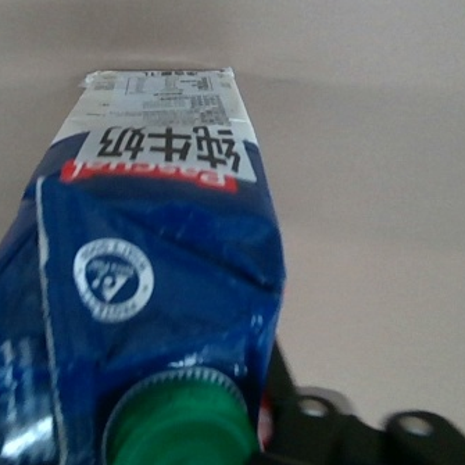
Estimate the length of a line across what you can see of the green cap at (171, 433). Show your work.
Actual size ≈ 2.5 cm
Edge pixels: (111, 433), (254, 433)
Size in pixels = 254 - 111 = 143 px
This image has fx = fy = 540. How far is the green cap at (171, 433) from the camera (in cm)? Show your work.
Depth = focal length · actual size / size in pixels = 540 · 2.5 / 143 = 9.4 cm
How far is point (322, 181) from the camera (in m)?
0.290
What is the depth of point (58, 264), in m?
0.104
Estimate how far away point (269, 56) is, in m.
0.267
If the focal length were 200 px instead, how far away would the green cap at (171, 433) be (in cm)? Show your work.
Depth = focal length · actual size / size in pixels = 200 · 2.5 / 143 = 3.5 cm
